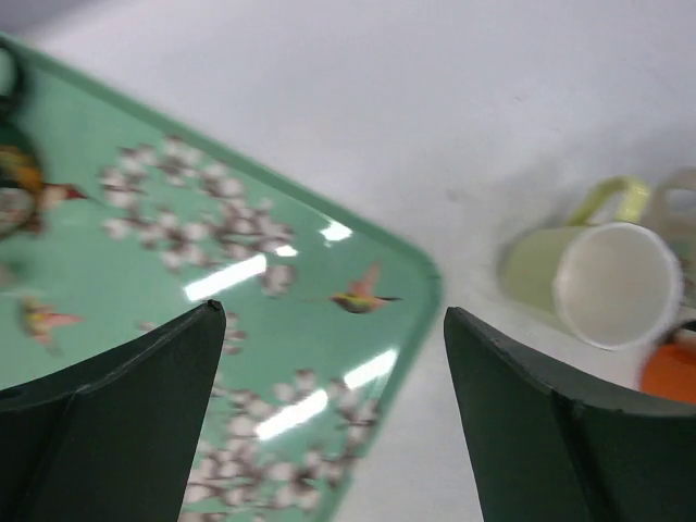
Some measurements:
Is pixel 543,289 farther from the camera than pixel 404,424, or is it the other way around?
Pixel 404,424.
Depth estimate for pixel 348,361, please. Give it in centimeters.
37.2 cm.
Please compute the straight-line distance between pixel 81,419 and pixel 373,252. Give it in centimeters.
30.5 cm.
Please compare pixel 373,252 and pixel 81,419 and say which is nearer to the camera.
Pixel 81,419.
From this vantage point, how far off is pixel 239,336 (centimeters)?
36.3 cm.
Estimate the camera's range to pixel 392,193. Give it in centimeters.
36.9 cm.
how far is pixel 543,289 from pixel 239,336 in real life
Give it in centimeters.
24.0 cm.
